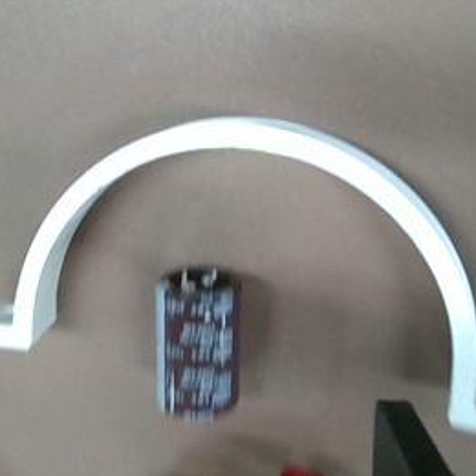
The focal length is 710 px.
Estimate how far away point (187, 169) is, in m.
0.26
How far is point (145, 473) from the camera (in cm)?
28.6
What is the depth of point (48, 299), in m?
0.27
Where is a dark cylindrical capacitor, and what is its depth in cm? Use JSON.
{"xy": [200, 345], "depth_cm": 23.9}
